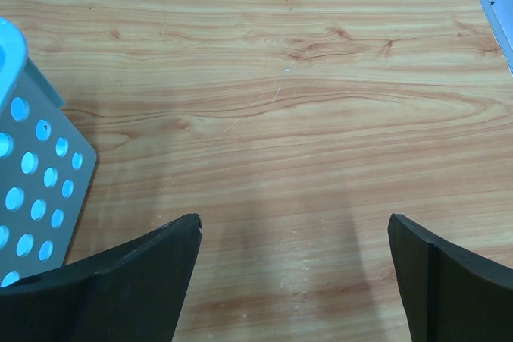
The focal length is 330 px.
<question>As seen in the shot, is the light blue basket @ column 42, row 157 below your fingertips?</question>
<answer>No.</answer>
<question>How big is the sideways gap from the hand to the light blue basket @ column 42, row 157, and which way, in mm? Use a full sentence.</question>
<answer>The lateral shift required before the jaws line up with the light blue basket @ column 42, row 157 is 103 mm to the left.</answer>
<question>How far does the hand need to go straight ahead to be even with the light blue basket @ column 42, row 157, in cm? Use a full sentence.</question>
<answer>The forward distance from the fingertips along the gripper's pointing direction to the light blue basket @ column 42, row 157 is 1.1 cm.</answer>
